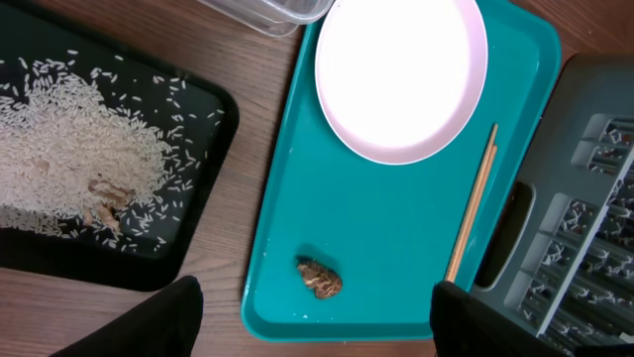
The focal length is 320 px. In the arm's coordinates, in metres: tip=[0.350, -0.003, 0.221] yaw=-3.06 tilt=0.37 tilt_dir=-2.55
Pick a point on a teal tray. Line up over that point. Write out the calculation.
Teal tray: at (358, 213)
Where the gripper would land: (240, 150)
Gap right in the picture ≈ 0.126 m
Gap up in the picture ≈ -0.078 m
Picture right, in the arm's axes = (cos(yaw), sin(yaw)) = (cos(-3.06), sin(-3.06)) = (-0.997, -0.082)
Picture up, in the arm's axes = (-sin(yaw), cos(yaw)) = (0.082, -0.997)
Move = gap right · picture right + gap up · picture up = 0.126 · (-0.997, -0.082) + (-0.078) · (0.082, -0.997) = (-0.132, 0.067) m
New position = tip + move = (0.350, -0.003) + (-0.132, 0.067) = (0.218, 0.064) m
Distance to move = √((-0.132)² + 0.067²) = 0.148 m
Lined up before the move (within 0.02 m)? 0.148 ≥ 0.02, so no
